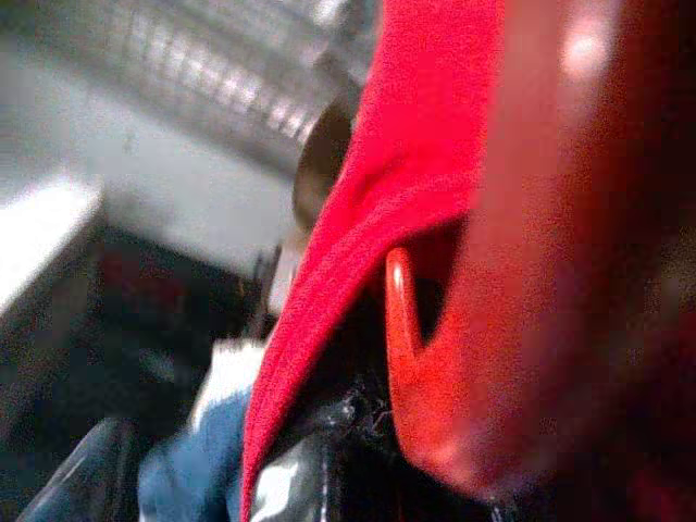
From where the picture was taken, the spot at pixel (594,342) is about 6cm away.
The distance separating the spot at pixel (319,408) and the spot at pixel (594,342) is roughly 4cm.
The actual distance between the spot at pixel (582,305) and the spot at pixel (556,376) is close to 1cm.
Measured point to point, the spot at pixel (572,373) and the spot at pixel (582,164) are 7cm apart.
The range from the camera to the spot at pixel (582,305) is 6cm.
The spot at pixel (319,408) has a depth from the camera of 6cm.
